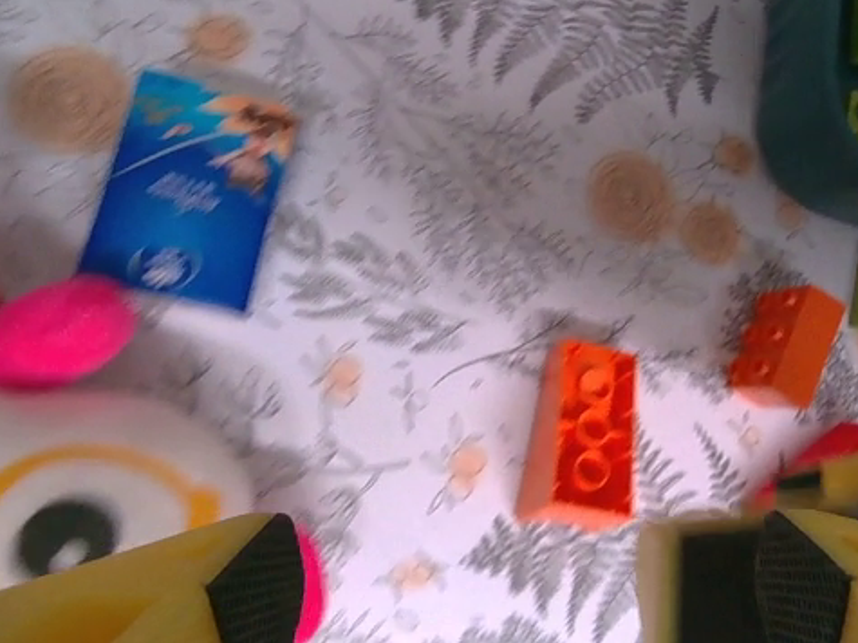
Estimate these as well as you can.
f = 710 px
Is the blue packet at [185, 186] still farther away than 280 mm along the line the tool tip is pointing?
No
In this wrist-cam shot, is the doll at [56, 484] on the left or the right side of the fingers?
Left
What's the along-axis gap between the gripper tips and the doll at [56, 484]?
2.5 in
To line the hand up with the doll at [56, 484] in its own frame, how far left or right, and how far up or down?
Left: 4.5 in, down: 1.9 in
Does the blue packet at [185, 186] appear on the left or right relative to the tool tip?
Left
